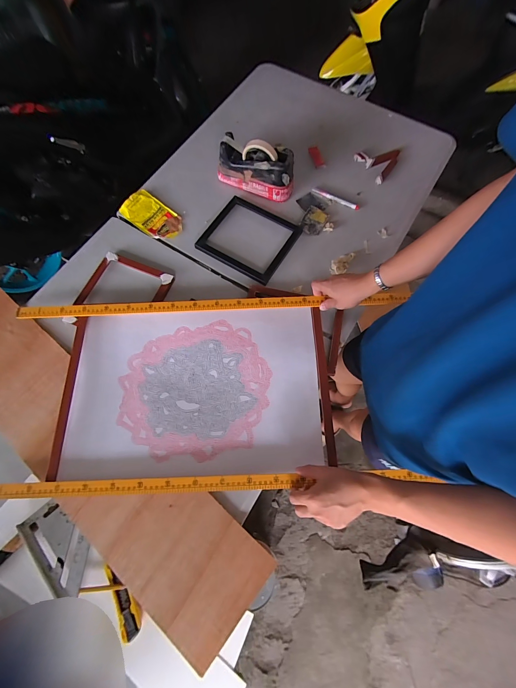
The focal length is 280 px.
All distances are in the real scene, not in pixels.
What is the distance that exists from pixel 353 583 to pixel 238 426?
3.231 feet

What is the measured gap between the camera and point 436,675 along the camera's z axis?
0.988 metres

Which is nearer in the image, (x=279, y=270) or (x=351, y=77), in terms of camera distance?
(x=279, y=270)

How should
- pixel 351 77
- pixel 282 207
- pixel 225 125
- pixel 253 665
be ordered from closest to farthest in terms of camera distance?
pixel 282 207, pixel 225 125, pixel 253 665, pixel 351 77

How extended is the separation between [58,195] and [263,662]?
2.050 metres

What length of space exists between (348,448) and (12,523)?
1.135 m

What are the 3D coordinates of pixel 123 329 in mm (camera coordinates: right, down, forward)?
(-302, -33, 640)

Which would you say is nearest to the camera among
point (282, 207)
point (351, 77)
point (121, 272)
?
point (121, 272)

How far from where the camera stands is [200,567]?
1.609 feet

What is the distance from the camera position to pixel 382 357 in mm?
488

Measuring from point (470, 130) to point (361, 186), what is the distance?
1.245 meters

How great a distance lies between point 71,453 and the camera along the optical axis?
56.0 centimetres

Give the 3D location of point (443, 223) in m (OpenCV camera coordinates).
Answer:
(0.272, -0.175, 0.415)

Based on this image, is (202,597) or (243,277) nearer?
(202,597)

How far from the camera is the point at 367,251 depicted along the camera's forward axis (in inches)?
28.78

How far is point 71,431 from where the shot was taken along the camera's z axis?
57.8cm

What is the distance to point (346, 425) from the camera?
1044 millimetres

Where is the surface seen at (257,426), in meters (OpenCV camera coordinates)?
(0.000, 0.172, 0.589)

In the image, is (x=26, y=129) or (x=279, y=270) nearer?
(x=279, y=270)

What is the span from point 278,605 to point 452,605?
2.135ft

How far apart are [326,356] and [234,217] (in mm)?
441

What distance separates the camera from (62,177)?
1.255m

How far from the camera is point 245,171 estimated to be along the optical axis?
0.746 m
